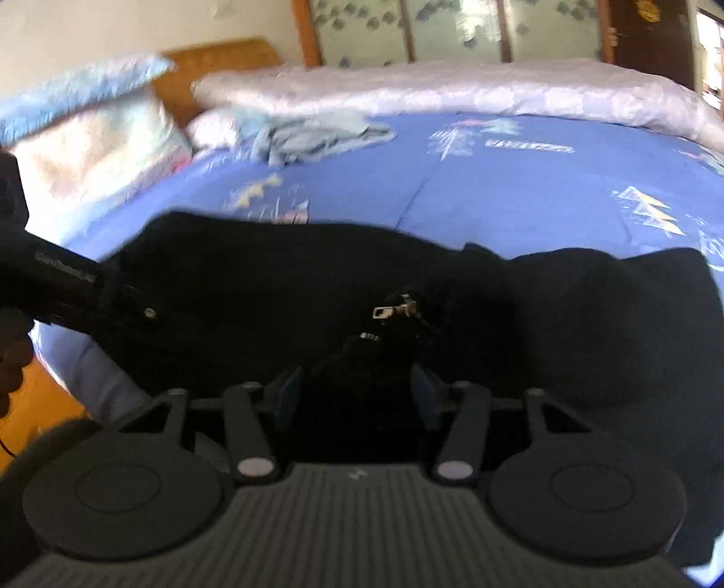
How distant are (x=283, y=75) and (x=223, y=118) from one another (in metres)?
0.707

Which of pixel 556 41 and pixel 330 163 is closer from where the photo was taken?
pixel 330 163

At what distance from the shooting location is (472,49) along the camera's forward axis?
172.9 centimetres

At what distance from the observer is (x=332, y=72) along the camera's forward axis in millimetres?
1509

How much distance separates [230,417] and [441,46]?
2.495 m

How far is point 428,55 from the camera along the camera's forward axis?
187.3cm

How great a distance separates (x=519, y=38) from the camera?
5.032ft

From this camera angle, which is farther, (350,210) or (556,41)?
(556,41)

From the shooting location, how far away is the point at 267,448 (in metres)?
0.063

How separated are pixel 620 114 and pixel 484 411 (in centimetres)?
98.8

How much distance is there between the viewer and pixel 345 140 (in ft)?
2.104

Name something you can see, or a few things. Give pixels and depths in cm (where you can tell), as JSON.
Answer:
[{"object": "rolled white quilt", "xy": [452, 91], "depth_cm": 79.6}, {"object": "pants", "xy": [588, 326]}, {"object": "crumpled pale blue garment", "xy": [316, 135], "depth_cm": 61.4}]

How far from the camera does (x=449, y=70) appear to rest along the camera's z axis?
1090 millimetres

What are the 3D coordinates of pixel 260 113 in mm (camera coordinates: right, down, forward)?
(-343, -654, 1080)

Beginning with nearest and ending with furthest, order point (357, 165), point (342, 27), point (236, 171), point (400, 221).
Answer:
point (400, 221), point (357, 165), point (236, 171), point (342, 27)

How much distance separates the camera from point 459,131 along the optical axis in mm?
658

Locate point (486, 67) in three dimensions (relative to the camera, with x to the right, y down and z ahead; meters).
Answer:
(0.536, -0.918, 1.082)

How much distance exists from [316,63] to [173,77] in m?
1.370
